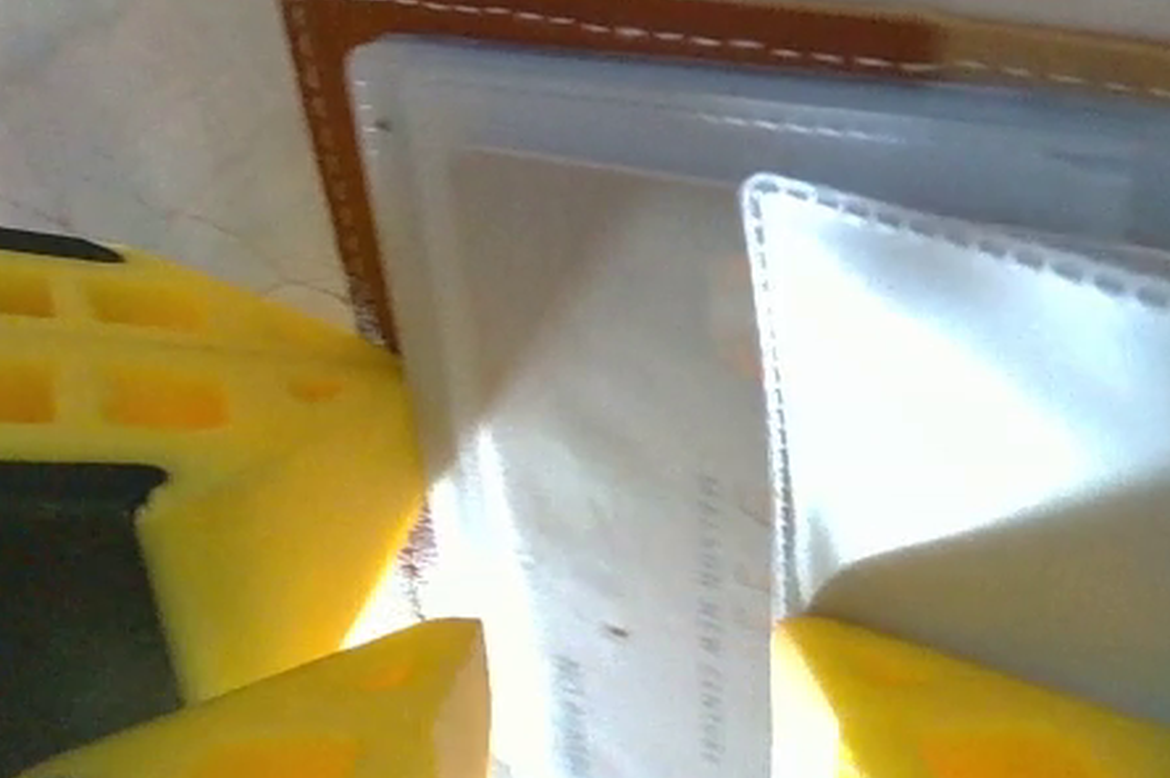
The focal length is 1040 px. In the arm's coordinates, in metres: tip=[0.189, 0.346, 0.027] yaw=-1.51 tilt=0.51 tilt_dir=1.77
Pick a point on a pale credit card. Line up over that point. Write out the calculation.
Pale credit card: at (629, 553)
Where the gripper would land: (676, 601)
Gap right in the picture ≈ -0.005 m
Gap up in the picture ≈ 0.004 m
Picture right, in the arm's axes = (cos(yaw), sin(yaw)) = (cos(-1.51), sin(-1.51)) = (0.061, -0.998)
Picture up, in the arm's axes = (-sin(yaw), cos(yaw)) = (0.998, 0.061)
Move = gap right · picture right + gap up · picture up = -0.005 · (0.061, -0.998) + 0.004 · (0.998, 0.061) = (0.004, 0.005) m
Goal = tip + move = (0.189, 0.346) + (0.004, 0.005) = (0.193, 0.351) m
Distance to move = √(0.004² + 0.005²) = 0.006 m
Lined up before the move (within 0.02 m)? 0.006 < 0.02, so yes
